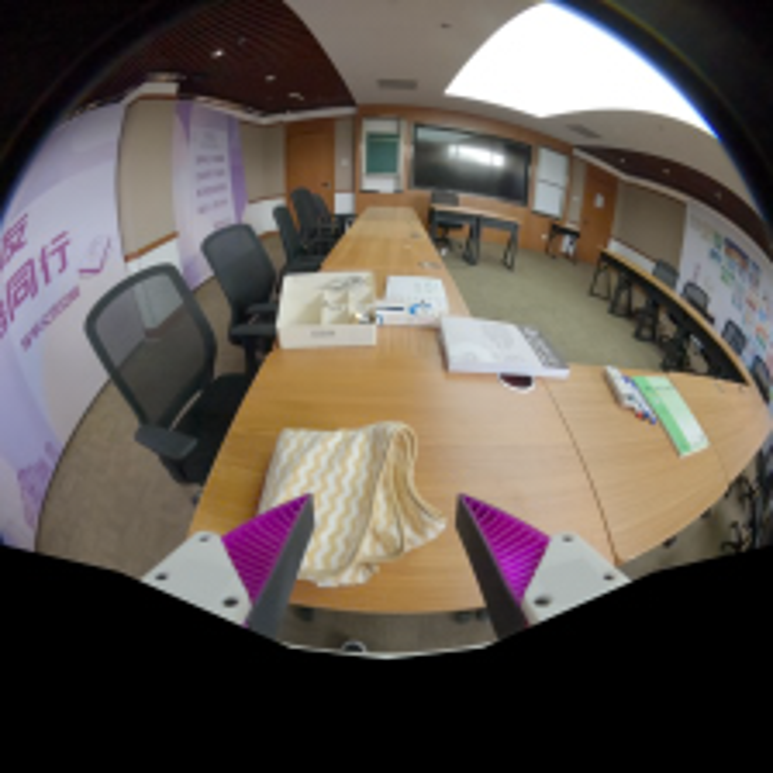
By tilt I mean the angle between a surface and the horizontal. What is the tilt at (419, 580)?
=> Roughly 0 deg.
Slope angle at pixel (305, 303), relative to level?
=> Roughly 46 deg.
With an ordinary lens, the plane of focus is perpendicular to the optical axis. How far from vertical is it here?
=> Roughly 40 deg.
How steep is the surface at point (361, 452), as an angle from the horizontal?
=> Roughly 9 deg.
